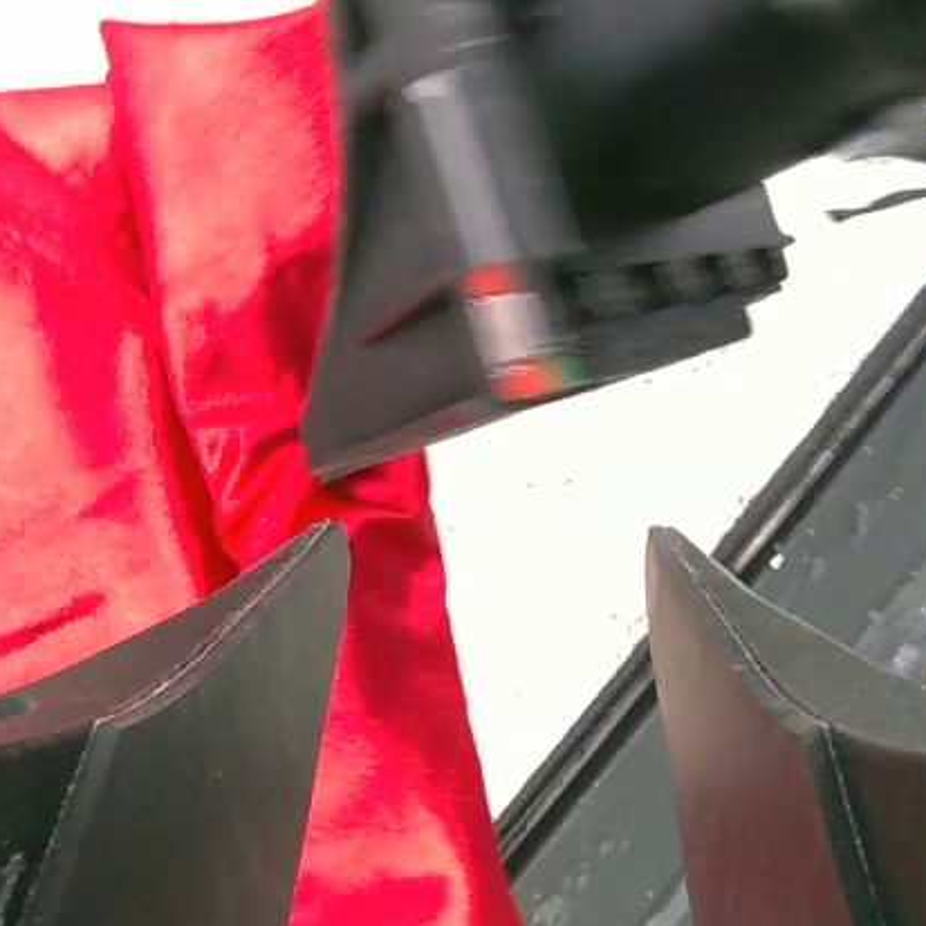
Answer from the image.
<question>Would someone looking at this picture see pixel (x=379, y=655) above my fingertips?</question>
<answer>No.</answer>
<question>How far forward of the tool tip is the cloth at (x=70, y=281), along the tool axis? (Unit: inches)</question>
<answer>2.5 in.</answer>
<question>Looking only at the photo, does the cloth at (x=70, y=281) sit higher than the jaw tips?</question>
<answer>Yes.</answer>
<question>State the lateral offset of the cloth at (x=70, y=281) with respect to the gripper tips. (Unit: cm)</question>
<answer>Left: 9.2 cm.</answer>
